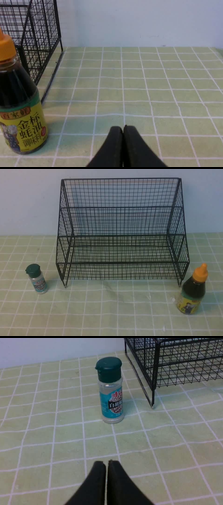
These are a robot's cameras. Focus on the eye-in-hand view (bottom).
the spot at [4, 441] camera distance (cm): 33.2
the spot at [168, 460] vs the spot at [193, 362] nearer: spot at [168, 460]
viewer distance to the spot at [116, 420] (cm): 34.5
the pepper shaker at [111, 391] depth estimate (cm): 30.6
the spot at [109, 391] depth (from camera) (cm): 30.6
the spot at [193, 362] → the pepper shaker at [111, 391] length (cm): 26.9
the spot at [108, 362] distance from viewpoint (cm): 28.9
